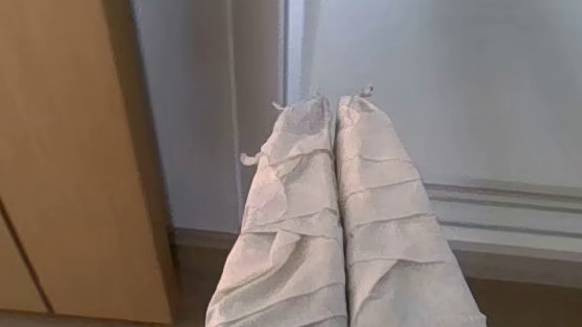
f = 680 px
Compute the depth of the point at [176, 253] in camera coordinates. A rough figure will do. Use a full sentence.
The depth of the point at [176, 253] is 89cm.
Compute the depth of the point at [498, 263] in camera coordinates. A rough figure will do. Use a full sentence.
The depth of the point at [498, 263] is 90cm.
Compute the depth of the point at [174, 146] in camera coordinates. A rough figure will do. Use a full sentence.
The depth of the point at [174, 146] is 76cm.
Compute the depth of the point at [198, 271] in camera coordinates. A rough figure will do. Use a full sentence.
The depth of the point at [198, 271] is 91cm.
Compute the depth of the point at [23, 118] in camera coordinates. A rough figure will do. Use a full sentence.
The depth of the point at [23, 118] is 57cm.
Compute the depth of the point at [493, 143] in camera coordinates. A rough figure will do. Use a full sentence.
The depth of the point at [493, 143] is 99cm.
